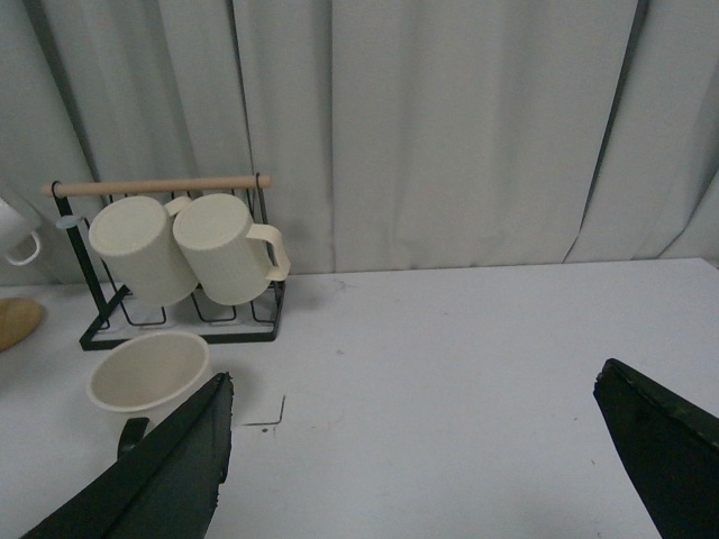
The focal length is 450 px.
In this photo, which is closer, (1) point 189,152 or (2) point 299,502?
(2) point 299,502

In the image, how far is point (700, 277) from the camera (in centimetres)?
62.3

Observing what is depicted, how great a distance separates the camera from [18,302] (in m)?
0.580

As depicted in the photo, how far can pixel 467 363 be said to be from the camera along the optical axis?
1.586ft

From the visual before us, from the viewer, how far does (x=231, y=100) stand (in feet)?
1.569

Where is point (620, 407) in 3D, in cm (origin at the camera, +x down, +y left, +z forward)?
(2.7, -5.4, 9.2)

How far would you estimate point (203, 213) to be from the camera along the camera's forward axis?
437 millimetres

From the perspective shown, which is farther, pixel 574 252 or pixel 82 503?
pixel 574 252

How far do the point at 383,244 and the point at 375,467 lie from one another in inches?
12.58

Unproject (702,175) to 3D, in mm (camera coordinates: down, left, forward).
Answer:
(-129, -444, 574)

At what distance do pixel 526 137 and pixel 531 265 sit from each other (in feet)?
0.683

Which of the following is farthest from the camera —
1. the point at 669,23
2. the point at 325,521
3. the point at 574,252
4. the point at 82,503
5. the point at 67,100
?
the point at 574,252

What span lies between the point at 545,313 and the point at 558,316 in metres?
0.016

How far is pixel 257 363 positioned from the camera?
1.607 feet

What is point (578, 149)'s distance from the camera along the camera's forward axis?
0.533m

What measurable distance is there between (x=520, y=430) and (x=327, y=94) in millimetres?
394

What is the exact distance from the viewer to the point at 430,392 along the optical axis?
1.471ft
